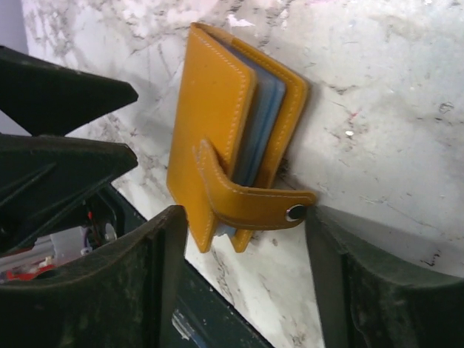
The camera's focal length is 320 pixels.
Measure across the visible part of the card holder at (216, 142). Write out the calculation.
Actual size ~ 11.2 cm
Edges: (241, 41), (241, 251)
Size in the image = 251 - 41 = 210 px
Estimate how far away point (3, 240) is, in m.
0.157
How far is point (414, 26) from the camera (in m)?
0.105
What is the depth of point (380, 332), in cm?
5.9
